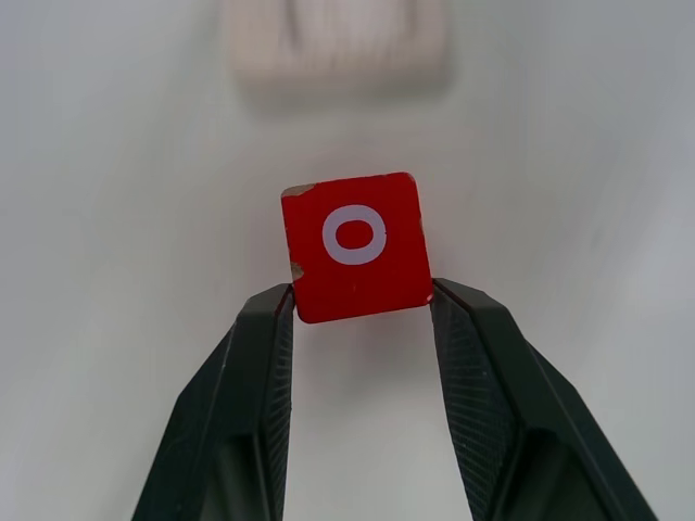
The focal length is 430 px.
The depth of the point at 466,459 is 0.075 m.
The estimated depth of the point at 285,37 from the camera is 0.115 m.
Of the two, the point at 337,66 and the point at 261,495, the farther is the point at 337,66.
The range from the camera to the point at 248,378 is 0.065 m.
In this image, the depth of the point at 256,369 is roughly 0.066 m.
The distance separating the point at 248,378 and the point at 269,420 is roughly 0.007 m.
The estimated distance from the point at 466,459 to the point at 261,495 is 0.036 m.
